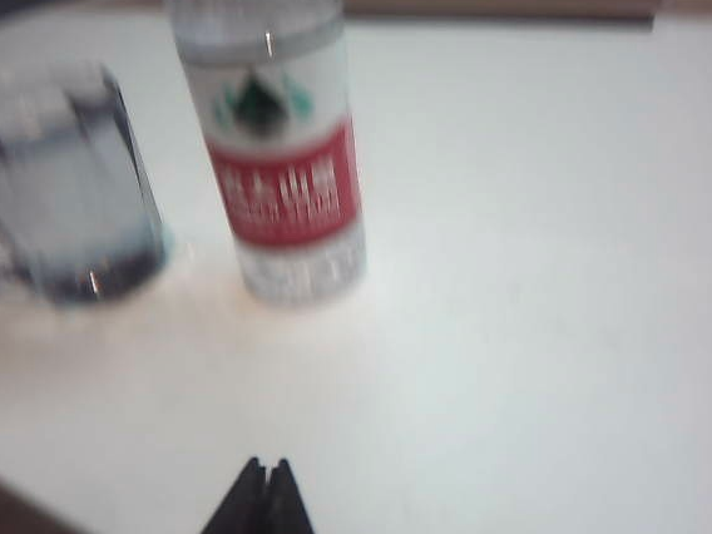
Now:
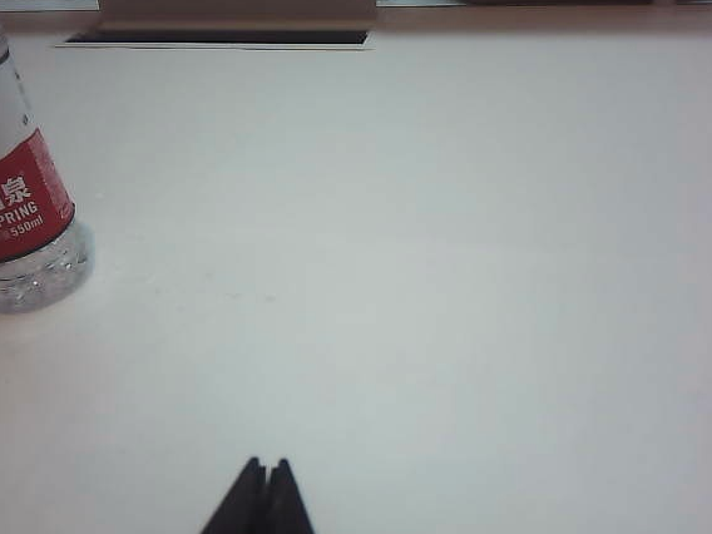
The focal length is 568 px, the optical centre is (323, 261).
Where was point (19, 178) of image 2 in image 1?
[329, 159]
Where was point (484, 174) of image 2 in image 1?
out of view
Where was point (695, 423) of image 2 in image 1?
out of view
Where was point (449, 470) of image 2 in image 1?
out of view
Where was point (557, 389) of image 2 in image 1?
out of view
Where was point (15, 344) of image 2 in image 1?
[289, 345]
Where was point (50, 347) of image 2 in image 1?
[329, 358]
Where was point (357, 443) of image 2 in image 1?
out of view
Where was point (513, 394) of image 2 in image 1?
out of view
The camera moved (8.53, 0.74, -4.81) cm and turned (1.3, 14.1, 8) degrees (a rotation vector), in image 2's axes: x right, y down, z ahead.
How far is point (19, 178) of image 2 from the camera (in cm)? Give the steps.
In image 1: (329, 159)
Lens distortion: small
Without the rotation = (329, 159) rotated by (-1.3, -14.1, -8) degrees = (173, 179)
Shift in x = 173 − 19 = 154 px
Pixels from centre = 173 − 323 = -150 px
Depth = (focal length × move right − pixels from centre × move ahead) ÷ shift = (568 × 8.53 − (-150) × (-4.81)) ÷ 154 = (4845.04 − 721.5) ÷ 154 = 4123.54 ÷ 154 = 26.8 cm
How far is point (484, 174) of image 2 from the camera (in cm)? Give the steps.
In image 1: out of view, so can't triangulate
Depth ≈ 38.7 cm
